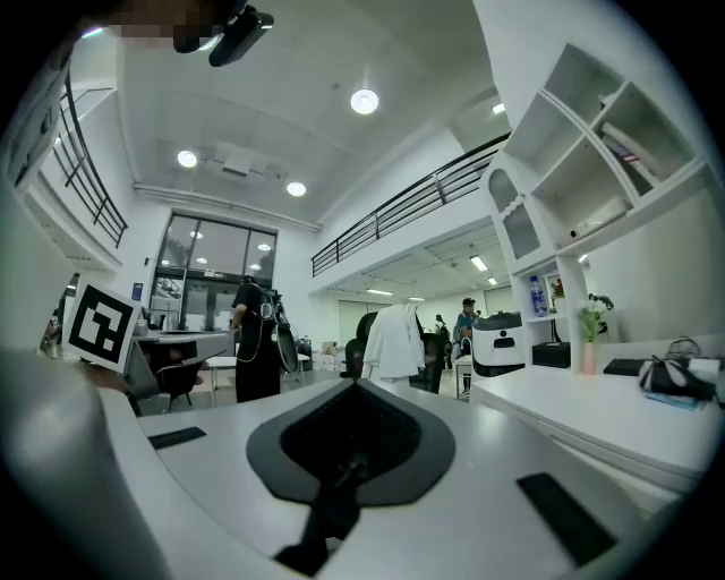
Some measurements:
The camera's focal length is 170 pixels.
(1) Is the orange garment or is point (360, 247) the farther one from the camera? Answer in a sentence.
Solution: I don't see any orange garment in this image.
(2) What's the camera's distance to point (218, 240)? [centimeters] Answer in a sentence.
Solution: I'd say 360 cm.
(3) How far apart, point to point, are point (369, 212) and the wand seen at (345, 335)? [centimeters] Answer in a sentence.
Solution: I can't find the wand in this picture.
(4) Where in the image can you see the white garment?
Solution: (397, 341)
